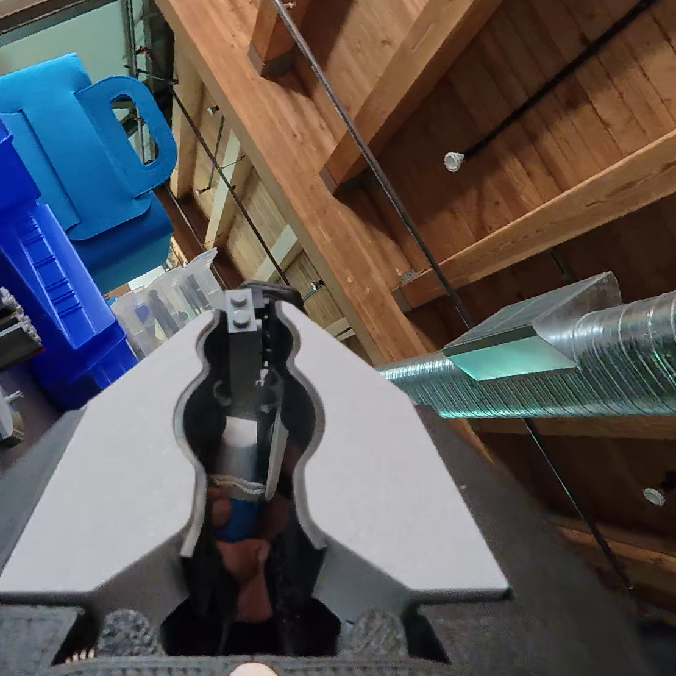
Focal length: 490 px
What's the distance from my viewpoint to the spot at pixel (27, 39), in meters? 4.4 m
Do you think the spot at pixel (636, 165) or the spot at pixel (461, 138) is closer to the camera? the spot at pixel (636, 165)
From where this photo was taken, how far away is the spot at pixel (623, 244), in meters? 2.9 m
Farther one, the spot at pixel (21, 493) or the spot at pixel (551, 155)? the spot at pixel (551, 155)
